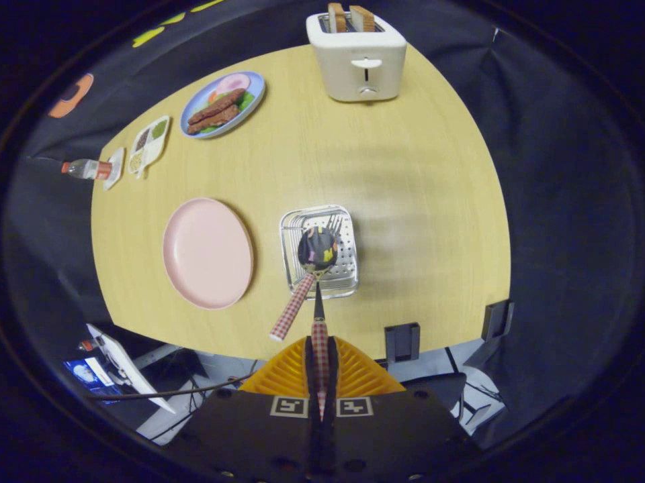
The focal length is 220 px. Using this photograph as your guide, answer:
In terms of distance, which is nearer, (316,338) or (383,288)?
(316,338)

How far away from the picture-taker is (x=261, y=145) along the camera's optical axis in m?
0.333

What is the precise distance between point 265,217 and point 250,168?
0.346 ft

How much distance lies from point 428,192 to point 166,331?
2.163ft

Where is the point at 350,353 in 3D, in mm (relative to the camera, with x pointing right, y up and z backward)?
(16, -75, -110)

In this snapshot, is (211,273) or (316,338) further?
(211,273)

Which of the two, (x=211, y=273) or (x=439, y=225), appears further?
(x=211, y=273)

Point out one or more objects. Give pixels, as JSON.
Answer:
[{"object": "spoon", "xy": [318, 282]}, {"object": "fork-holding wire holder", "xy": [346, 261]}]

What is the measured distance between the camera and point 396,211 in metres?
0.302

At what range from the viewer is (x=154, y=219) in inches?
14.64

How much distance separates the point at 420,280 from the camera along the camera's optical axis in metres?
0.296

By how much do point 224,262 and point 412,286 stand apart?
1.013ft

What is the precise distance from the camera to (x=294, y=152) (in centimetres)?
32.6

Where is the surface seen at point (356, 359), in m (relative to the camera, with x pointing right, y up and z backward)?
(0.019, -0.075, -0.102)

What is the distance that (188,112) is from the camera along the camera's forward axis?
330 millimetres

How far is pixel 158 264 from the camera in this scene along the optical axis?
375mm

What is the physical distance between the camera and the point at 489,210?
0.912 feet

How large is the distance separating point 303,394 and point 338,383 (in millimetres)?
18
